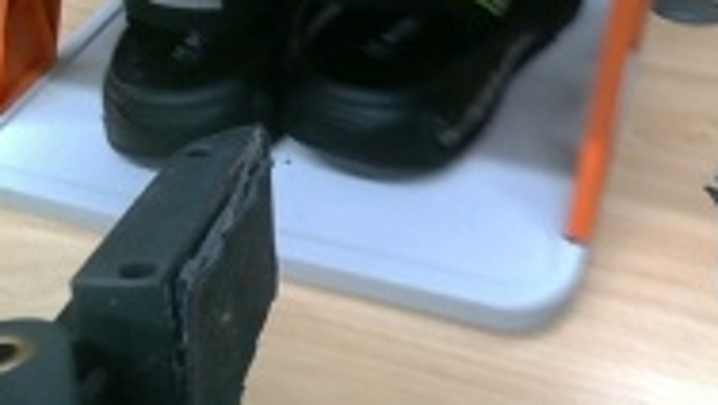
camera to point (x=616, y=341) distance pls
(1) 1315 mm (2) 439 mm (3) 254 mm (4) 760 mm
(3)
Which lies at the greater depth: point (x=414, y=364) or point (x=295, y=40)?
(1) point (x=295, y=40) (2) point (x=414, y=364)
(1)
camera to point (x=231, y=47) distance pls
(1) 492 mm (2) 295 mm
(2)
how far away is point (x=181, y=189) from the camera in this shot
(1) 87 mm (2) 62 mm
(1)
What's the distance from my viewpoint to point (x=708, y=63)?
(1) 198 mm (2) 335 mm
(2)
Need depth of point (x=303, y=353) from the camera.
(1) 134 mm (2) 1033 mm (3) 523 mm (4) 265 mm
(4)
